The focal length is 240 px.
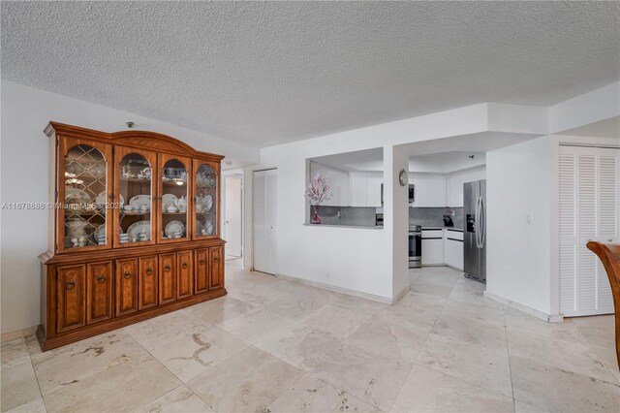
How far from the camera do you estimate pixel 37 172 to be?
240cm

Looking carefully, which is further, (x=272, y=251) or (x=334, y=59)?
(x=272, y=251)

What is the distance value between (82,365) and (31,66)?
8.05ft

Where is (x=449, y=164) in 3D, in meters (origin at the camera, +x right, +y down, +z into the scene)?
(3.00, -0.90, 5.25)

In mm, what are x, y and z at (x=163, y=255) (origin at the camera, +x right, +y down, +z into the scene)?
(-1729, 576, 2883)

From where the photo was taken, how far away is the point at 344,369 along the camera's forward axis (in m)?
1.89

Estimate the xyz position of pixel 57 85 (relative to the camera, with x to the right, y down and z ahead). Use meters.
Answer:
(-2.40, -1.15, 2.33)

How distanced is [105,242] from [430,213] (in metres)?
6.15

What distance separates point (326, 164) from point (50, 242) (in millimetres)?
3900

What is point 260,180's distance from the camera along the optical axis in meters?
4.76

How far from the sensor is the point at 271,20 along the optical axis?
4.87 ft

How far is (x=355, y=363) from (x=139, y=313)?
2325 mm

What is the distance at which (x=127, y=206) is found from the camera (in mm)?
2738

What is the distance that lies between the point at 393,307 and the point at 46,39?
4.02 metres

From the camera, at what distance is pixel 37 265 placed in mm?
2400

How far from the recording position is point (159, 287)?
9.31ft

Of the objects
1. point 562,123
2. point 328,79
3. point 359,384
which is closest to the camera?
point 359,384

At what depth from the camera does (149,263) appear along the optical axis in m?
2.77

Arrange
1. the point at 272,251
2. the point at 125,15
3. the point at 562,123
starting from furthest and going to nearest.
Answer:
the point at 272,251 → the point at 562,123 → the point at 125,15

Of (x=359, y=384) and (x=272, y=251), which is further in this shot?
(x=272, y=251)

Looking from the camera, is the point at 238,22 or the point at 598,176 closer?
the point at 238,22

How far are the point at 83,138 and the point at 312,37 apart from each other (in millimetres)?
2356

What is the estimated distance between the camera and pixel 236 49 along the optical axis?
175cm
